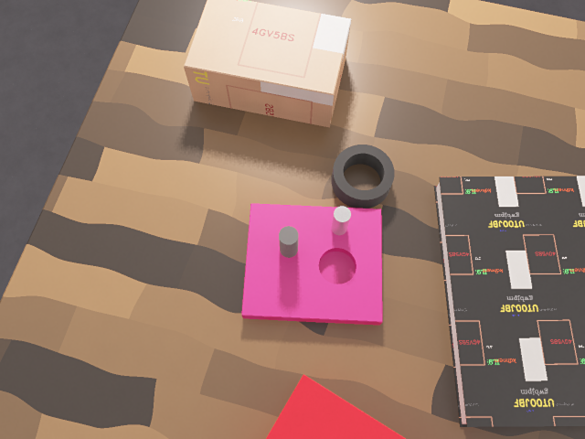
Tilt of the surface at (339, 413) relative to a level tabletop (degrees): 0
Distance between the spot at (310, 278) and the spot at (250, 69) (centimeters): 17
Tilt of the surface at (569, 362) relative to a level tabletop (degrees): 0
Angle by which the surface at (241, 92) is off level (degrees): 90
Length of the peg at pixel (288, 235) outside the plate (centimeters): 3
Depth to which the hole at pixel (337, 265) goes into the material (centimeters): 1
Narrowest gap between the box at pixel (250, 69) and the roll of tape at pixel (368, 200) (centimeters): 3
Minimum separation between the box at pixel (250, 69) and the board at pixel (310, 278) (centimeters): 8
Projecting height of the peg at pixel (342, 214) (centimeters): 3
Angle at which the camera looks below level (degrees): 69
